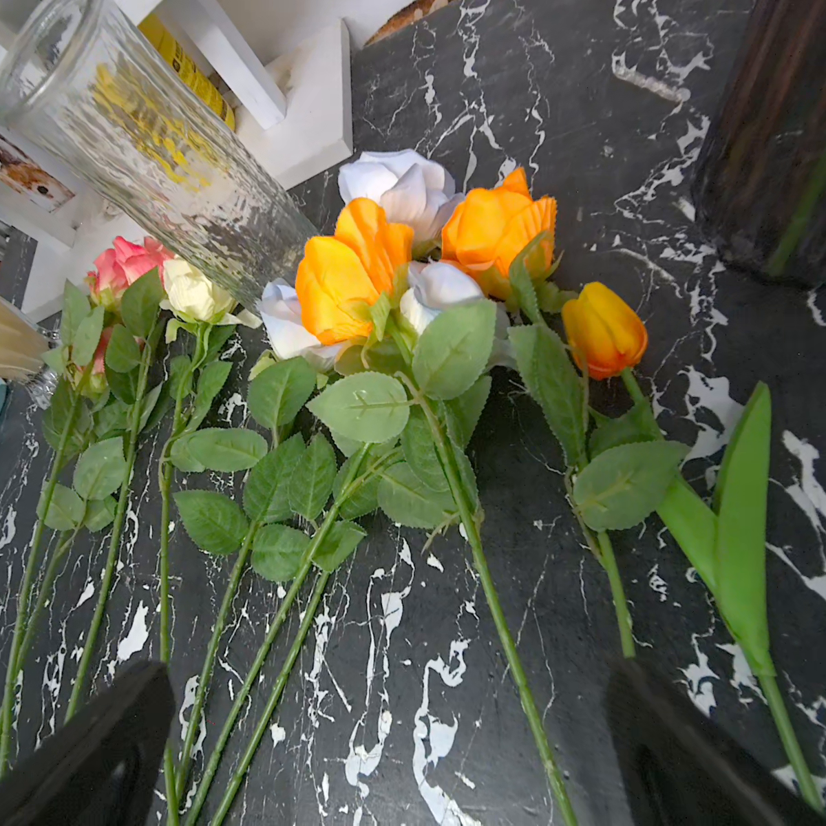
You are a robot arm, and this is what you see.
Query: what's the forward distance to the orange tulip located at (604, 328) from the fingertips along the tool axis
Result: 152mm
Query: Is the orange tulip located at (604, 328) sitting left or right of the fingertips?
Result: right
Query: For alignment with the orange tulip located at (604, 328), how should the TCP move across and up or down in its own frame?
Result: right 100mm, up 26mm
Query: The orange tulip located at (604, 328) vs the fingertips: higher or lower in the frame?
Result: higher
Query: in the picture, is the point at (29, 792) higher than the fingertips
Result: no
